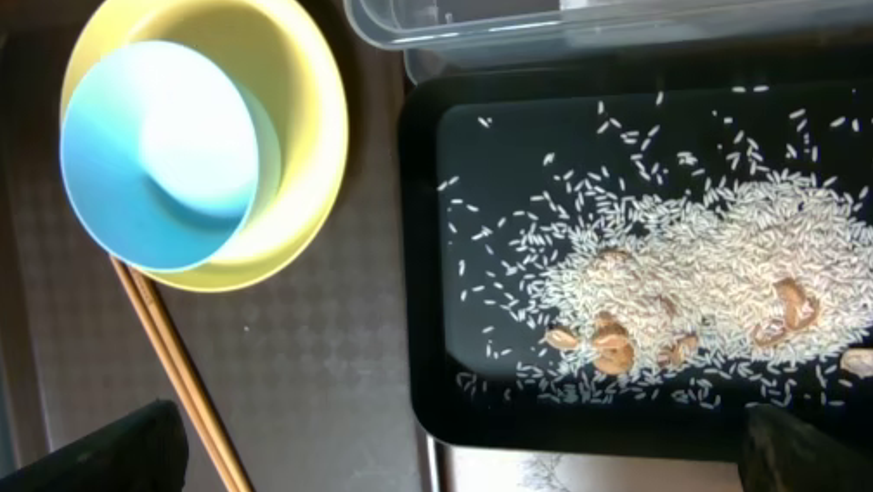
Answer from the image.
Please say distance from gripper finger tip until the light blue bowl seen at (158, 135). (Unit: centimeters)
32.5 cm
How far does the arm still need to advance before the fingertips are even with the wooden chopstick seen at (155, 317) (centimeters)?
23.3 cm
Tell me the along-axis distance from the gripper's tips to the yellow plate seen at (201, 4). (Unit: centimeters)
27.6 cm
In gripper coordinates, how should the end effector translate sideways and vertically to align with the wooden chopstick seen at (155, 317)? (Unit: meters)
left 0.193 m, down 0.118 m
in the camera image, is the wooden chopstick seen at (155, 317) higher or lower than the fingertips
higher
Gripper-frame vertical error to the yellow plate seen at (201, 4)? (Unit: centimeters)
up 6.5 cm
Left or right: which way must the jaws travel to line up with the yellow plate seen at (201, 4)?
left
